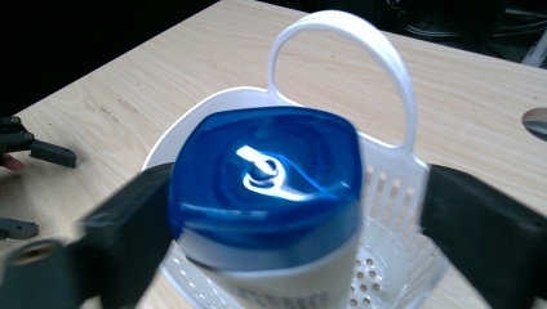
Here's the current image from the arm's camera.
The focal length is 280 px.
Q: Tell me how far it is between the handle seen at (378, 45) and the spot at pixel (394, 86). Use m. Format: JSON
A: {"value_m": 0.226}
Q: Work out how far the handle seen at (378, 45) is from the camera's viewpoint. Use m. Format: JSON
A: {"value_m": 0.113}
Q: What's the range from the camera to the spot at pixel (96, 140)? Use m. Format: JSON
A: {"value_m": 0.339}
Q: How far would I have to move to get from the spot at pixel (96, 140) to the spot at pixel (437, 268) in a straight line? Use m. Format: JSON
A: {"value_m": 0.367}
Q: how far away is the spot at pixel (449, 30) from the camera in this shot
Use m. Format: JSON
A: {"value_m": 1.377}
